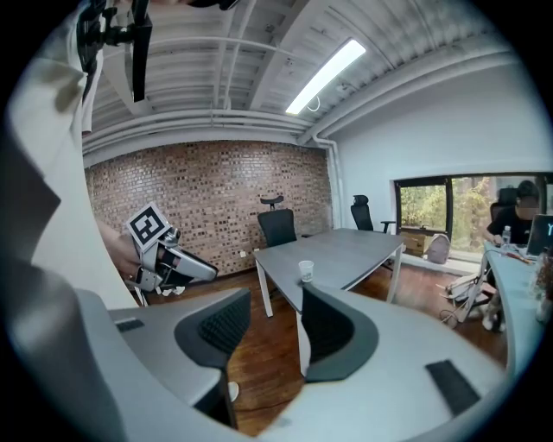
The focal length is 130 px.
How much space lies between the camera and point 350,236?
1184 mm

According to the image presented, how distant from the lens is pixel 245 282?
6.199ft

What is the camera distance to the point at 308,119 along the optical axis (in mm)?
2424

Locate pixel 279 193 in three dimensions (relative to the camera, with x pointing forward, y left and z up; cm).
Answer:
(232.5, -1.4, 46.8)

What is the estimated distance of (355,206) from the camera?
170.3 cm

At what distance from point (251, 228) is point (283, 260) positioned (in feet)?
4.469

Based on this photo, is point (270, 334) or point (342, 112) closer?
point (270, 334)

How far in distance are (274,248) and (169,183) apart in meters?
1.846

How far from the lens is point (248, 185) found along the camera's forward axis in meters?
2.097

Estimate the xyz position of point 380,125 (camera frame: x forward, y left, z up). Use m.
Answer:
(1.537, -1.674, 1.549)

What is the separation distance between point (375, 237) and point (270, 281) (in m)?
1.465

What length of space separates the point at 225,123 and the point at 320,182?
6.952 feet

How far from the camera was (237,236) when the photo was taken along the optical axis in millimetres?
2059

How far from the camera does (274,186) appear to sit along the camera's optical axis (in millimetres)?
2280

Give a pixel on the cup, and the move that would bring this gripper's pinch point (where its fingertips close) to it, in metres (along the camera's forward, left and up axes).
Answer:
(305, 271), offset (0.470, -0.131, -0.189)

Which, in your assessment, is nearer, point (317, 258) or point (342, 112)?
point (317, 258)

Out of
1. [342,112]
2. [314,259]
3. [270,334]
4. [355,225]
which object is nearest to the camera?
[314,259]

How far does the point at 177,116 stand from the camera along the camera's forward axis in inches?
46.78
